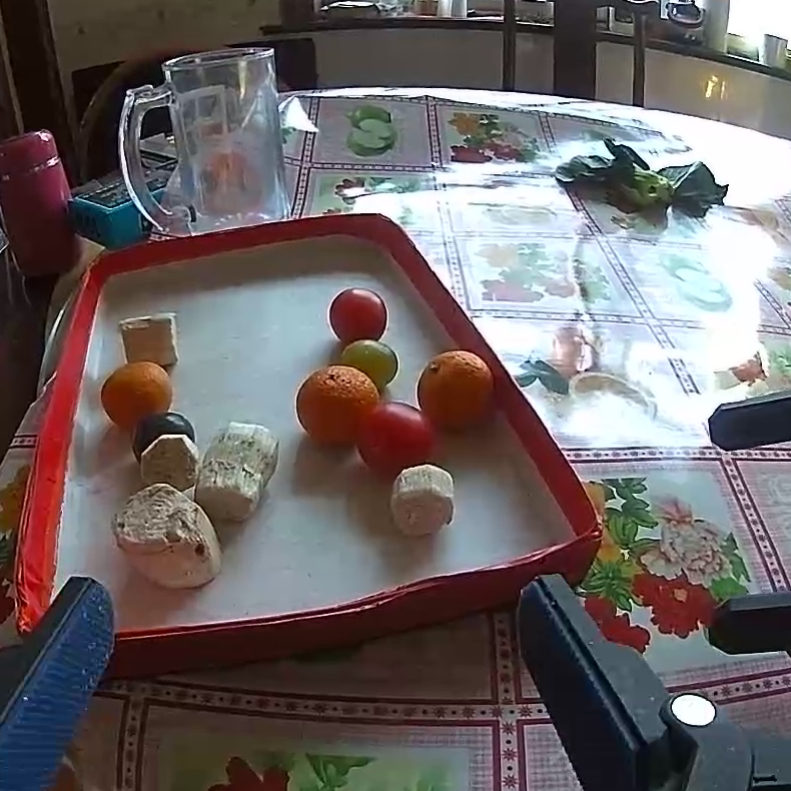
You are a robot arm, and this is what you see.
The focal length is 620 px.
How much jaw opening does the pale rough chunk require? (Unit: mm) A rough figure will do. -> 33 mm
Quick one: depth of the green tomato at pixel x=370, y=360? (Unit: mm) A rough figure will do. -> 294 mm
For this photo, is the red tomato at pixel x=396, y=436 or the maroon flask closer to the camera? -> the red tomato
